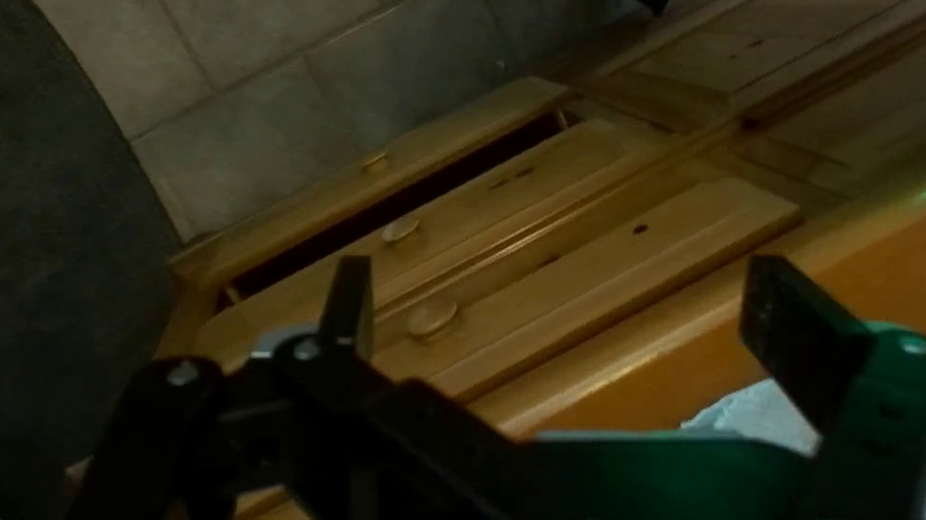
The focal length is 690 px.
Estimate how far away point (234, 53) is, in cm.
111.4
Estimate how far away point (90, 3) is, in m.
1.07
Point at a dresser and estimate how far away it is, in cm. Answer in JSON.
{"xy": [792, 124], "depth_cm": 60.7}
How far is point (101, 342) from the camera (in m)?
1.18
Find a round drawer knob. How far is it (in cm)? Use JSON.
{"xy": [436, 312], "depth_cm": 54.3}
